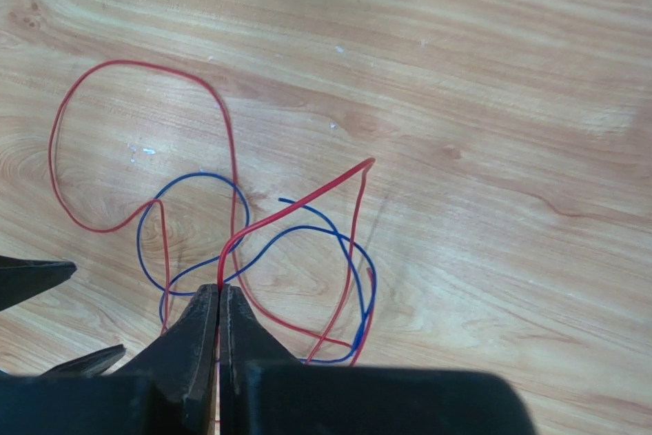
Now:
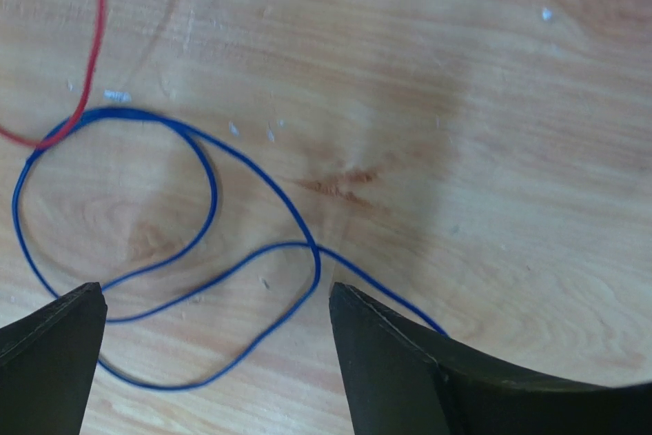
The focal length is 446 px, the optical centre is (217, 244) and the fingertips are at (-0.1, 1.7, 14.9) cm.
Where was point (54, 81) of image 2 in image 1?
[121, 142]
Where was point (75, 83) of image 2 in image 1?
[130, 144]
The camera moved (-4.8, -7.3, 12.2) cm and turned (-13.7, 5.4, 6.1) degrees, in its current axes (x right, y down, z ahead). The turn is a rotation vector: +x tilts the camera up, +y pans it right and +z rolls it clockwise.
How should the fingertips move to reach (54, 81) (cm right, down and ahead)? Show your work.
In image 1: (121, 142)
Lens distortion: small
With the camera's turn undone = (121, 142) rotated by (13.7, -5.4, -6.1) degrees = (47, 31)
Parallax in y = 31 − 81 = -50 px
Pixels from centre = 31 − 244 = -213 px
Depth = (focal length × move down − pixels from centre × move ahead) ÷ parallax = (446 × (-7.3) − (-213) × 12.2) ÷ (-50) = (-3255.8 − (-2598.6)) ÷ (-50) = -657.2 ÷ (-50) = 13.1 cm
Right of the camera = (x − centre x) × depth ÷ focal length = (54 − 217) × 13.1 ÷ 446 = -4.8 cm
Down from the camera = (y − centre y) × depth ÷ focal length = (81 − 244) × 13.1 ÷ 446 = -4.8 cm
Offset = (right, down, depth) − fingertips = (-4.8, -4.8, 13.1) − (-0.1, 1.7, 14.9) = (-4.7, -6.5, -1.8) cm
Would the fingertips close on that exact spot? no
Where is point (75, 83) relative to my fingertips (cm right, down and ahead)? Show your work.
In image 1: (130, 144)
Lens distortion: small
With the camera's turn undone = (130, 144) rotated by (13.7, -5.4, -6.1) degrees = (58, 33)
Parallax in y = 33 − 83 = -50 px
Pixels from centre = 33 − 244 = -211 px
Depth = (focal length × move down − pixels from centre × move ahead) ÷ parallax = (446 × (-7.3) − (-211) × 12.2) ÷ (-50) = (-3255.8 − (-2574.2)) ÷ (-50) = -681.6 ÷ (-50) = 13.6 cm
Right of the camera = (x − centre x) × depth ÷ focal length = (75 − 217) × 13.6 ÷ 446 = -4.3 cm
Down from the camera = (y − centre y) × depth ÷ focal length = (83 − 244) × 13.6 ÷ 446 = -4.9 cm
Offset = (right, down, depth) − fingertips = (-4.3, -4.9, 13.6) − (-0.1, 1.7, 14.9) = (-4.2, -6.6, -1.3) cm
Would the fingertips close on that exact spot? no
